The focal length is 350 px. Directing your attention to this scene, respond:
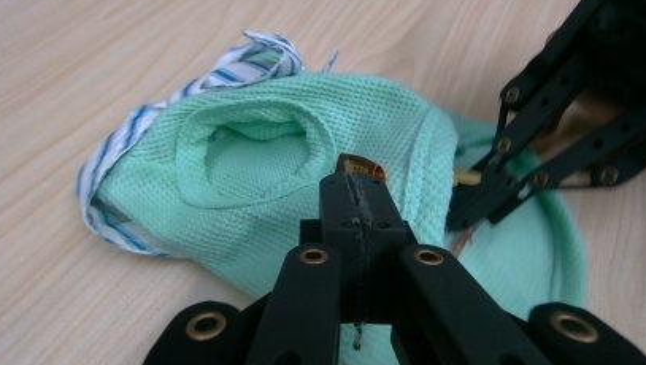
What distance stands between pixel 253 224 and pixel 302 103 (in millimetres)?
60

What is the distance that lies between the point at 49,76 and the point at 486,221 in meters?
0.261

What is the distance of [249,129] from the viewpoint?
0.584ft

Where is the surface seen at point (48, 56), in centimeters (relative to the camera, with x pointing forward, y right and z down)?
(20.3, -16.5, -7.6)

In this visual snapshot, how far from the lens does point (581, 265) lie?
0.600 feet

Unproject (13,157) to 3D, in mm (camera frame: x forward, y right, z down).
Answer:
(171, -156, -12)

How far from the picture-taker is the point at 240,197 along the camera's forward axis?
0.159 m

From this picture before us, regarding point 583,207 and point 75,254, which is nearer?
point 75,254

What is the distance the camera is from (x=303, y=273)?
0.067m

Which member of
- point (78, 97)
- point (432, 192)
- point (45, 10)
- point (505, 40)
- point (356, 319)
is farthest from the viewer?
point (505, 40)

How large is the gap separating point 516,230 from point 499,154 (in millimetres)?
59

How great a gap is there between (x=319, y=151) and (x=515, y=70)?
180mm

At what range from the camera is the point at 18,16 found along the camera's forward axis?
214 mm

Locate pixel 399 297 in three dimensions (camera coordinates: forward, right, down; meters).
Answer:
(0.074, 0.016, 0.025)

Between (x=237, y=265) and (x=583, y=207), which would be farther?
(x=583, y=207)

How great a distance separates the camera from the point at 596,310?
0.571ft

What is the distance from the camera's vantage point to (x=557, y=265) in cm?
18.2

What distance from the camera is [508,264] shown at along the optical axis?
0.179 m

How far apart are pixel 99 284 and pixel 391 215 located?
0.137m

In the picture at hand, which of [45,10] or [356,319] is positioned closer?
[356,319]

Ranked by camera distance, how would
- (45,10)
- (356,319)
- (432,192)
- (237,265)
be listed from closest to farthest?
1. (356,319)
2. (432,192)
3. (237,265)
4. (45,10)

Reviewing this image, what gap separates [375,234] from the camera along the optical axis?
7.8 cm

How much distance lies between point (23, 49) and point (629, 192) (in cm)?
37.8
